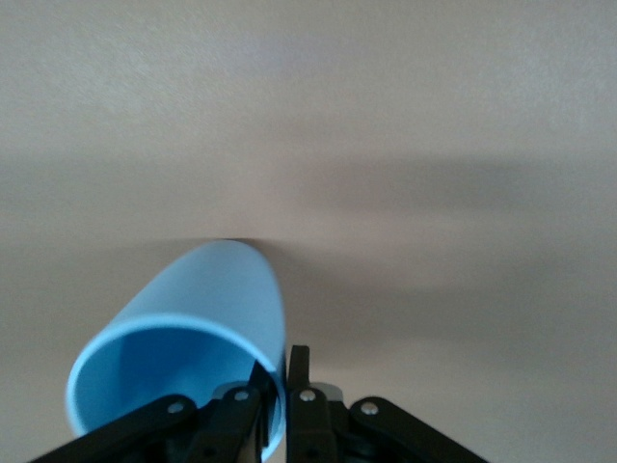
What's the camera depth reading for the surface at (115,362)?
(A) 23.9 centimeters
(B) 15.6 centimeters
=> B
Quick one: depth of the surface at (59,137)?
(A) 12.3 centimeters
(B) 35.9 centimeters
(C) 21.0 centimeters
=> C
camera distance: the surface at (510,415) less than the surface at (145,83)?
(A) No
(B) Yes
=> A
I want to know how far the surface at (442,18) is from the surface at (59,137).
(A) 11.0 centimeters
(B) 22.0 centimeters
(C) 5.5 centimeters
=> B
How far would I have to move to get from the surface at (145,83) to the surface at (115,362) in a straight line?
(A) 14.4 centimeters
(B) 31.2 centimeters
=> A
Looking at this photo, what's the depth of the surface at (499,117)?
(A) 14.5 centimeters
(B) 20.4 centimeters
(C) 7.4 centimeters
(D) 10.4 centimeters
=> B
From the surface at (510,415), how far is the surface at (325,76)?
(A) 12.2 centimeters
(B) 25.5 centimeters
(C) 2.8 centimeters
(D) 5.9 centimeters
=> B
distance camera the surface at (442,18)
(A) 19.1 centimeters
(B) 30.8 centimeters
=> A
